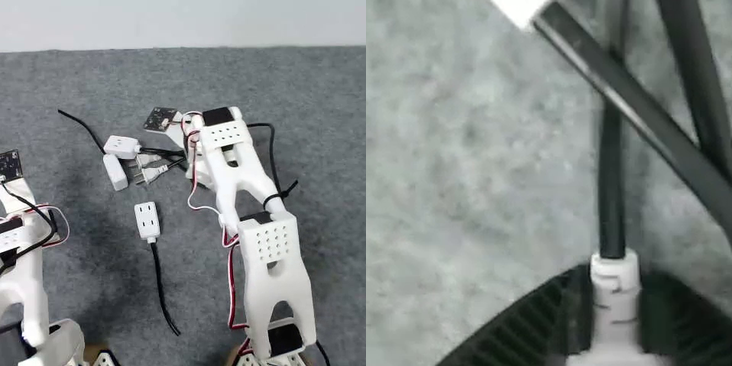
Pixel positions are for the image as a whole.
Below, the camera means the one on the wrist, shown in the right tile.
Estimate the distance between the camera and pixel (396, 22). Give it in millimetres. Answer: 103
What is the direct line distance between pixel (701, 249) and pixel (553, 159) (millimetres)? Answer: 36
distance camera pixel (528, 217)
Give it in millimetres. Answer: 115
